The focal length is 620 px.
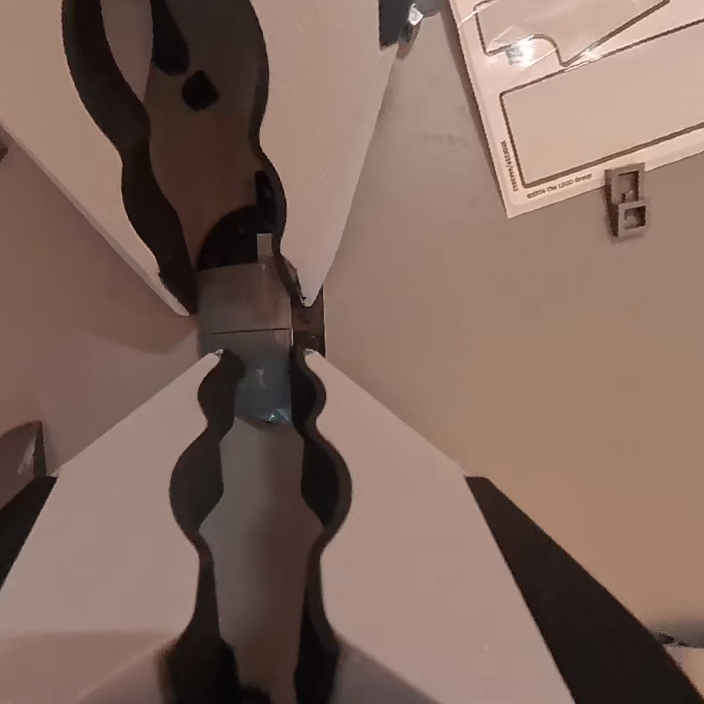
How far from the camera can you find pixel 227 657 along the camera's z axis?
6.20 inches

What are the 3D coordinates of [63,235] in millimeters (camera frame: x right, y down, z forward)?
(-78, -31, 160)

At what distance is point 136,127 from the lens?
0.12 m

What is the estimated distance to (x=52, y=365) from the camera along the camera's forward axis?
158 mm

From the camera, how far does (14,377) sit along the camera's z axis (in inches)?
6.19

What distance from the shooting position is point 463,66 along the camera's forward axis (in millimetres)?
170

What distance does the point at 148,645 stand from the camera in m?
0.06

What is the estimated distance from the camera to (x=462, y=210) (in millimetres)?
168

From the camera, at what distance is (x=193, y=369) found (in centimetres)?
11.8

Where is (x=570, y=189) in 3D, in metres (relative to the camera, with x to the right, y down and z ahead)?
(0.052, -0.039, 0.170)

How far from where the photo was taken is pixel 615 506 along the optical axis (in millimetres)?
168

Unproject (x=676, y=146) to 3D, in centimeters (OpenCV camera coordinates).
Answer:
(7.7, -4.8, 17.2)
